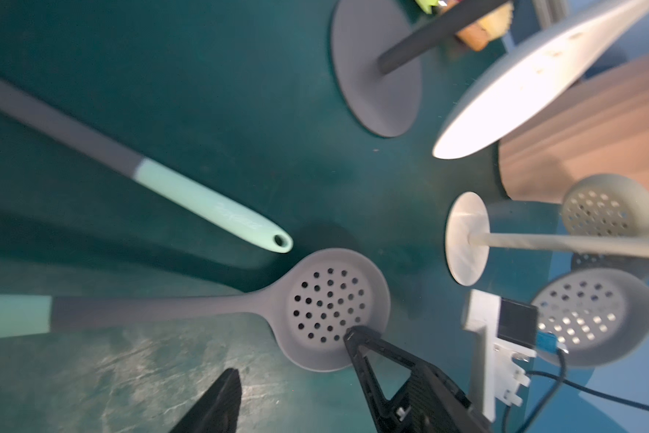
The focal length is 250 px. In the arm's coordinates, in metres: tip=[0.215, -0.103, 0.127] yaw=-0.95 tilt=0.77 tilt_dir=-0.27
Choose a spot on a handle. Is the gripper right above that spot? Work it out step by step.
Handle: at (576, 244)
Spot straight below the gripper: (237, 302)
Gap right in the image ~ 0.359 m
Gap up in the image ~ 0.031 m
Image right, in the arm's axes = (cos(yaw), sin(yaw)) = (cos(-0.95), sin(-0.95)) = (0.582, -0.813)
Image up, in the arm's axes = (-sin(yaw), cos(yaw)) = (0.813, 0.582)
Move = gap right * image right + gap up * image up = 0.359 * (0.582, -0.813) + 0.031 * (0.813, 0.582) = (0.234, -0.274) m
Goal = tip + move = (0.215, -0.103) + (0.234, -0.274) = (0.449, -0.377) m
Length of the move = sqrt(0.234**2 + (-0.274)**2) = 0.360 m
Lined up (within 0.02 m)? 0.360 >= 0.02, so no
